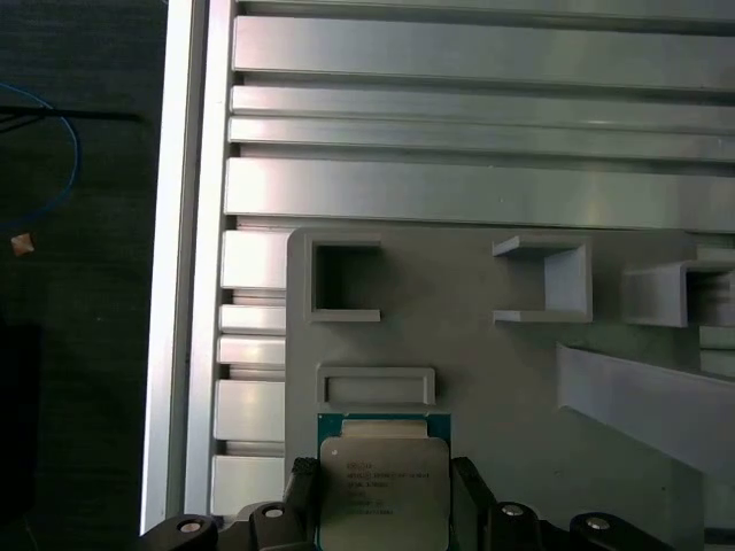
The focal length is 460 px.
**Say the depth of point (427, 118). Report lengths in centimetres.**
24.6 cm

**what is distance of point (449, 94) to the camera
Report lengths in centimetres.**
24.7 cm

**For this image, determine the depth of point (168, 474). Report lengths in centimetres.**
23.6 cm

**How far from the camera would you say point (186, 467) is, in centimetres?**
23.7 cm

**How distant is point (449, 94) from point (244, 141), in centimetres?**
11.5 cm

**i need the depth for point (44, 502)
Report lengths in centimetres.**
107.7 cm

